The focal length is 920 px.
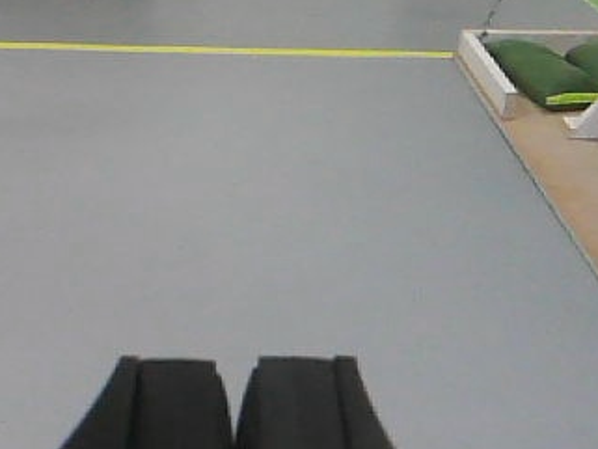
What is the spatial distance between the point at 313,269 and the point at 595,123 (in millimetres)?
975

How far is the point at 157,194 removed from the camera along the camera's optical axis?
2052 mm

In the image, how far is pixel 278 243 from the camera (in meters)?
1.898

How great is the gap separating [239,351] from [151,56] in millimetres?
1494

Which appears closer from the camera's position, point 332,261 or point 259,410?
point 259,410

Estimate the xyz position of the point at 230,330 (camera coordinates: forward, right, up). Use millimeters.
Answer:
(1627, -122, -187)

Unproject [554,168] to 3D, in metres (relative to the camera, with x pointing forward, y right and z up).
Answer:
(2.239, 0.604, 0.134)

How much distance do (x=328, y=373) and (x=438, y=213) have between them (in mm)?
1927

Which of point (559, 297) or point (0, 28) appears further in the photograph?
point (0, 28)

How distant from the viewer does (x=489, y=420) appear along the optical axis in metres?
1.471

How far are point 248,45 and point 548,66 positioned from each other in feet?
3.059

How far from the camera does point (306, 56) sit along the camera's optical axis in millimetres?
2887

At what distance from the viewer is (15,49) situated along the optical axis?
2829mm

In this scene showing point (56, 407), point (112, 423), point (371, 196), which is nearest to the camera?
point (112, 423)

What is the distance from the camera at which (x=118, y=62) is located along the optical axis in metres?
2.783

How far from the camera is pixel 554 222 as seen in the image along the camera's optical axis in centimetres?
203.4

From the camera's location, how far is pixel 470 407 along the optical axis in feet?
4.890

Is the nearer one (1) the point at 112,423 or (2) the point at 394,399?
(1) the point at 112,423

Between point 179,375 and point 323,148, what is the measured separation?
2180mm

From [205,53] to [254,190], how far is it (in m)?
0.938

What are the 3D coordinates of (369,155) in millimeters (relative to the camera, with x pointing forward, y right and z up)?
(2285, 174, 170)

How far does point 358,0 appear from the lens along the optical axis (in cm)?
345.0

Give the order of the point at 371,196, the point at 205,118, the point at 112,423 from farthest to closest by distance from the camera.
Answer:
the point at 205,118 → the point at 371,196 → the point at 112,423
